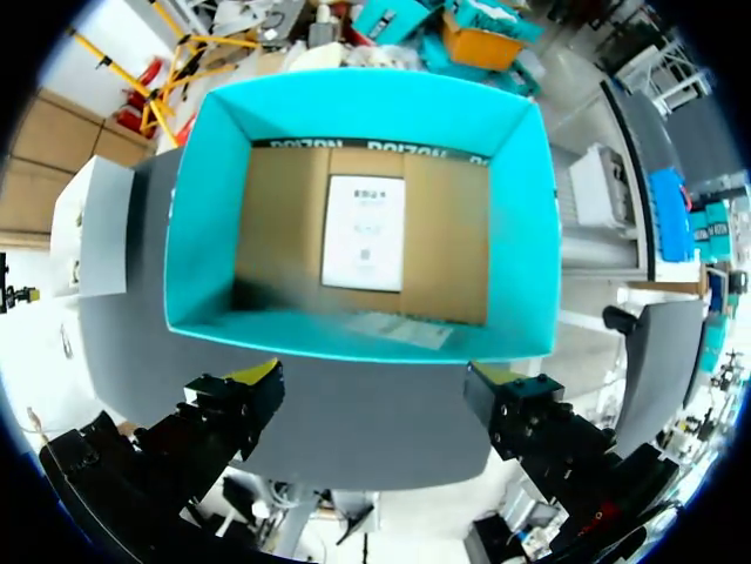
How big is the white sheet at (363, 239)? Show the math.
Real size ≈ 16.3 cm
Edges: (361, 290), (367, 177)
Size in pixels = √((367 - 361)² + (290 - 177)²) = 113 px
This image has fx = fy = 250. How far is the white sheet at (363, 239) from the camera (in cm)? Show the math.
Depth = focal length · real size / size in pixels = 250 · 16.3 / 113 = 36.1 cm
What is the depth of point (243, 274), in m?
0.339
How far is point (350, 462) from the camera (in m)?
0.350
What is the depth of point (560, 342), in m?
0.381
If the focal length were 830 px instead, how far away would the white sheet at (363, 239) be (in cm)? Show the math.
Depth = focal length · real size / size in pixels = 830 · 16.3 / 113 = 119.7 cm
